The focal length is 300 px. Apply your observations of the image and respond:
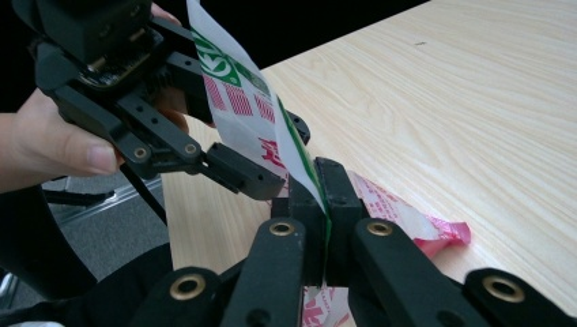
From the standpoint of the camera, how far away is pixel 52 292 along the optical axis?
0.394 m

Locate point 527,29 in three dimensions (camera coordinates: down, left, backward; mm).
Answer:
(-172, -307, -377)

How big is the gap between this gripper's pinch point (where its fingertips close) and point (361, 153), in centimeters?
18.6

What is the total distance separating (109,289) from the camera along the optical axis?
334mm

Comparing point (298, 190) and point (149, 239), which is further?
point (149, 239)

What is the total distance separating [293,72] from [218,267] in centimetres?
29.9

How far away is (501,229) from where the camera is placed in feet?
0.670

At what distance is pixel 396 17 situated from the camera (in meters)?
0.488

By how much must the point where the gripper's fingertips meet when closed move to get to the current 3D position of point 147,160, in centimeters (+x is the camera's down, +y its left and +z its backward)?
(-0.8, 7.5, -2.8)

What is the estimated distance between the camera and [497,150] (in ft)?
0.829

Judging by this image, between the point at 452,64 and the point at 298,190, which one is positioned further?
the point at 452,64

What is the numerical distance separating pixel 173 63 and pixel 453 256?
0.215 meters

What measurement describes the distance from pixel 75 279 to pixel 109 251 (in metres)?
0.807

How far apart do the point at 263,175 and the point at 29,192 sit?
0.331m

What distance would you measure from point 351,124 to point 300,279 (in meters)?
0.281

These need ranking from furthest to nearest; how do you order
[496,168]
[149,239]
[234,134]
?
1. [149,239]
2. [496,168]
3. [234,134]

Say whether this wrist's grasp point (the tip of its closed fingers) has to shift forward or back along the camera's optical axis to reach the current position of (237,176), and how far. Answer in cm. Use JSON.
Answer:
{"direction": "forward", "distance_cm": 3.9}

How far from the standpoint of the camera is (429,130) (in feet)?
0.947

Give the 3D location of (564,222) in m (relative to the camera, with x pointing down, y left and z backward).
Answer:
(0.040, -0.186, -0.199)

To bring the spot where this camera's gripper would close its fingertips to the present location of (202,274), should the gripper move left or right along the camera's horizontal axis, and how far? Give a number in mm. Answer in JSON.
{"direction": "left", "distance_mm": 26}

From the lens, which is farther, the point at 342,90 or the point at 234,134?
the point at 342,90

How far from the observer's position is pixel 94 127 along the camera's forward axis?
0.145 meters

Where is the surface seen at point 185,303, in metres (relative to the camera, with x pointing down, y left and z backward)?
(0.025, 0.018, -0.052)

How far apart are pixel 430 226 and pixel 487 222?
5.9cm

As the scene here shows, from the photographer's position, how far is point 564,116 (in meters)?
0.263

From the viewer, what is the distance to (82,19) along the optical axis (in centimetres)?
11.8

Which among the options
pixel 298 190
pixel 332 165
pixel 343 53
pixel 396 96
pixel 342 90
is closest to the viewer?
pixel 298 190
